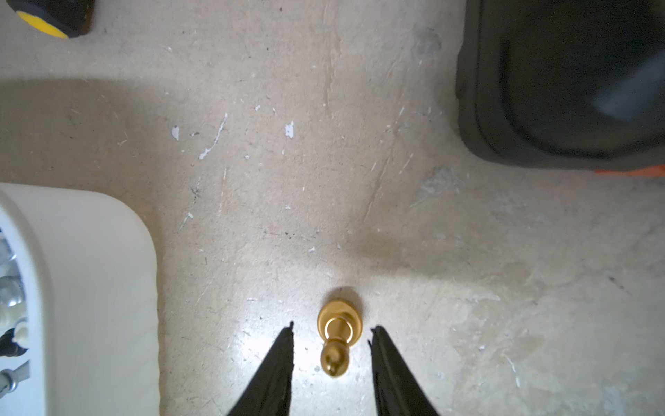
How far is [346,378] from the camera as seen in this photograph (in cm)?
13.9

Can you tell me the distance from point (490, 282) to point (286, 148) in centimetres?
13.4

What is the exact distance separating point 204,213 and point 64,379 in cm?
8.3

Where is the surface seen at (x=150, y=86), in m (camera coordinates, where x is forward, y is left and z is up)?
(0.143, 0.111, 0.069)

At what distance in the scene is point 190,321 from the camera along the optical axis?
0.15m

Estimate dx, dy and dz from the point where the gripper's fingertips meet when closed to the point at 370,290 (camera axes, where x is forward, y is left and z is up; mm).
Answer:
(40, -22, 6)

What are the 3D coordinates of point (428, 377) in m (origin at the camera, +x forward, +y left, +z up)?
(0.134, -0.056, -0.091)

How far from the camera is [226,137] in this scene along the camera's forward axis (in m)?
0.14

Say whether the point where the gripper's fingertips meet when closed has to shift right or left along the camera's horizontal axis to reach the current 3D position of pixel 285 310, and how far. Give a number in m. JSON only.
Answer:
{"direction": "left", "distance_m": 0.028}

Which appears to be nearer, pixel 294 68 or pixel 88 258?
pixel 88 258

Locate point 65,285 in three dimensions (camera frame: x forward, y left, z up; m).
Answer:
(0.089, 0.101, -0.028)

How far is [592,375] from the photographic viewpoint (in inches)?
4.93

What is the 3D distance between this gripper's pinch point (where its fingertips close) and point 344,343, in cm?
1.6

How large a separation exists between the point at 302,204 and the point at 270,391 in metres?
0.09

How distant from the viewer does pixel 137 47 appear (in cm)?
14.3

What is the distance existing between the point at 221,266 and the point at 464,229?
0.470 feet

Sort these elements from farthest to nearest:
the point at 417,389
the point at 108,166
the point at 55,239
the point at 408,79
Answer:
the point at 108,166, the point at 408,79, the point at 55,239, the point at 417,389

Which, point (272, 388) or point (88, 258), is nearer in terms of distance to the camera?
point (272, 388)

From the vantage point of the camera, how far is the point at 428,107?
0.13m

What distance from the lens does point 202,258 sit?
0.14m

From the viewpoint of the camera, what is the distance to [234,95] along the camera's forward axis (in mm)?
138

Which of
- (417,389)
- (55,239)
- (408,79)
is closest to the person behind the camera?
(417,389)

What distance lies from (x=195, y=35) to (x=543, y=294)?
240 millimetres

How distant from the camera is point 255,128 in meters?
0.14

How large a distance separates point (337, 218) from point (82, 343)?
0.403 ft

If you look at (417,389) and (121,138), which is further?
(121,138)

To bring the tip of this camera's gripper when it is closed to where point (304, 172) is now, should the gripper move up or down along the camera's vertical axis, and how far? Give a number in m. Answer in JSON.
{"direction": "up", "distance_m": 0.070}
